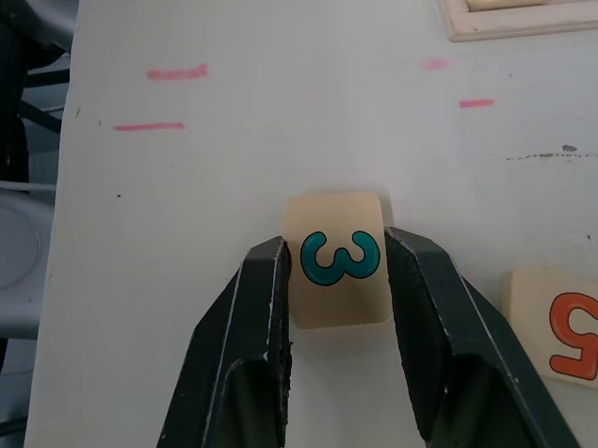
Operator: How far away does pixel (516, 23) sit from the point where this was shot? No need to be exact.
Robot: Its depth is about 13 centimetres.
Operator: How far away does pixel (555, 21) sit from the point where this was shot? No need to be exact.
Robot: Its depth is about 13 centimetres.
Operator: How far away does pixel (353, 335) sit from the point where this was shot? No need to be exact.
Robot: Its depth is about 10 centimetres.
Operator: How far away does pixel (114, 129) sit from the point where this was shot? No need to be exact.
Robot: Its depth is about 12 centimetres.
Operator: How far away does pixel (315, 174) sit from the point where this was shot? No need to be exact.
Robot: Its depth is about 11 centimetres.
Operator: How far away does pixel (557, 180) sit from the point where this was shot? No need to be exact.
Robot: Its depth is about 11 centimetres.
